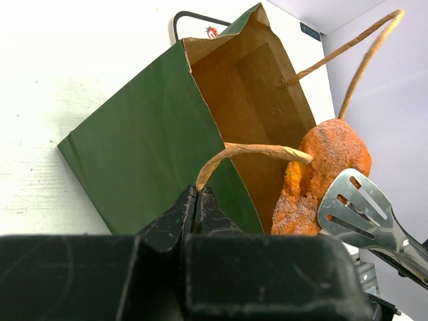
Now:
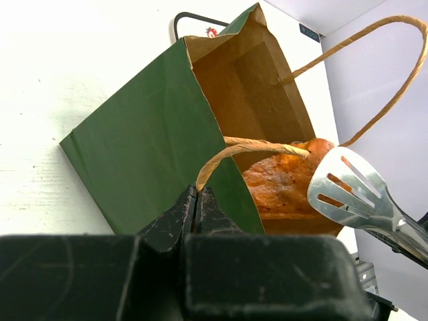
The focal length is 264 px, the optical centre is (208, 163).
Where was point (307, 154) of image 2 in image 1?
[310, 158]
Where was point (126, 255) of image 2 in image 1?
on the gripper
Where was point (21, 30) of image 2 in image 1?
[18, 30]
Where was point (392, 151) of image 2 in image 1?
[394, 151]
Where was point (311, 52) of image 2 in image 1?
[312, 51]
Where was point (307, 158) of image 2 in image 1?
[310, 162]
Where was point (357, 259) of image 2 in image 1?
[358, 259]
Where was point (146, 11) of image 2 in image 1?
[145, 10]
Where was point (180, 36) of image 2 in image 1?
[179, 37]
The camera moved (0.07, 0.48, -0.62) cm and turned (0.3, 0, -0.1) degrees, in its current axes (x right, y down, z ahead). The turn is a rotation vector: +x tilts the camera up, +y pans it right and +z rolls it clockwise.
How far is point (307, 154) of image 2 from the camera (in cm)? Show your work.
Same point in image 1: (310, 158)
Lens distortion: small
With the camera's turn undone = (310, 158) rotated by (-0.3, 0, 0.1) degrees = (310, 160)
Shift in y = 160 - 154 = 6 px, too small to triangulate
Depth by eye: about 17.8 cm
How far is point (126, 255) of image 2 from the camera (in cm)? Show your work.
Same point in image 1: it moves with the camera, so can't triangulate
Depth by eye: about 3.4 cm
